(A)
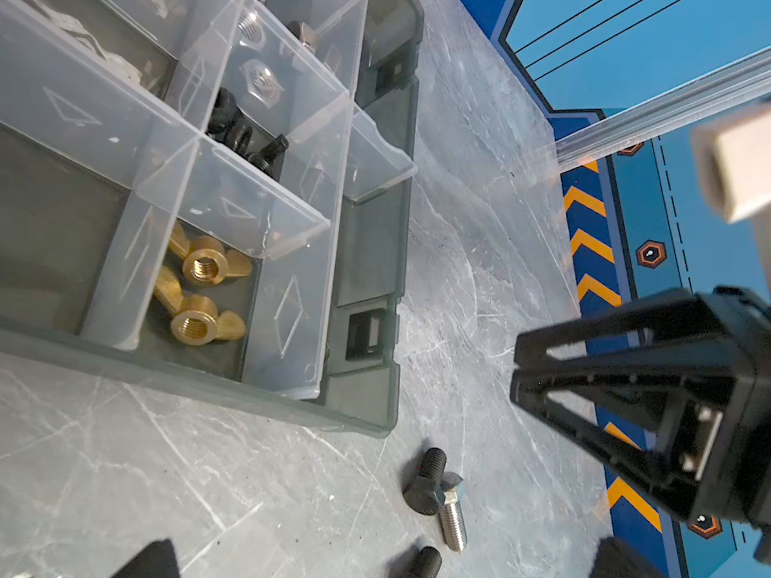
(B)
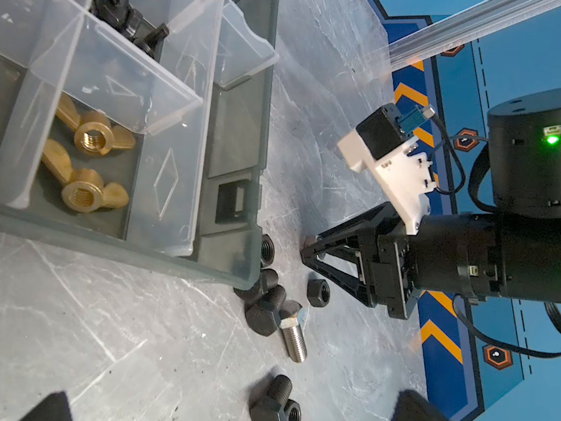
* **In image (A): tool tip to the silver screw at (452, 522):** 24 centimetres
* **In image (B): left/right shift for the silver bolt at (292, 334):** Right by 5 centimetres
